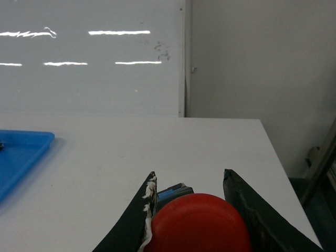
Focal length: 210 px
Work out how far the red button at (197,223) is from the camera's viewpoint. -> 6.9 centimetres.
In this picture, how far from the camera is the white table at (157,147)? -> 58.0 centimetres.
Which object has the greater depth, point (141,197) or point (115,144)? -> Point (115,144).
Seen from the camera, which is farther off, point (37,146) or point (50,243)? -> Point (37,146).
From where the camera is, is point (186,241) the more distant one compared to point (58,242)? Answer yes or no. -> No.
